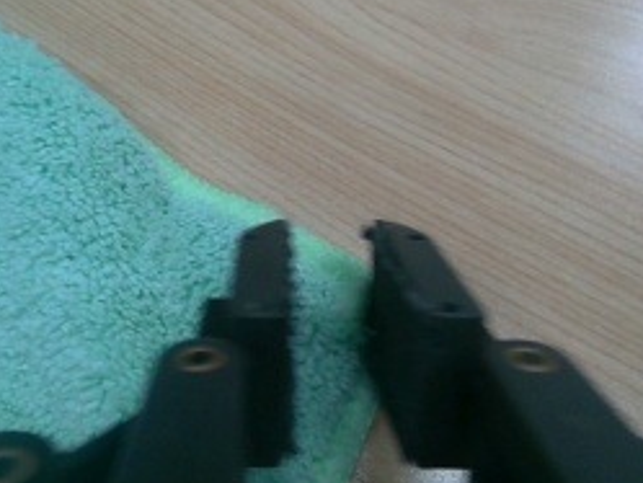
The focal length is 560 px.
The spot at pixel <559, 399> appears at a camera distance of 6cm.
Of the spot at pixel <306, 52> and the spot at pixel <112, 148>, nearest the camera position is the spot at pixel <112, 148>.
The z-distance from the camera to the spot at pixel <86, 81> is 14cm.
From the viewpoint of this photo, the spot at pixel <316, 135> is 14cm away.
The z-distance from the camera to the spot at pixel <574, 213> is 13cm.
Taking depth into account, the spot at pixel <306, 52> and the spot at pixel <86, 81> are 6cm apart.
From the lens, the spot at pixel <561, 161> is about 14cm away.
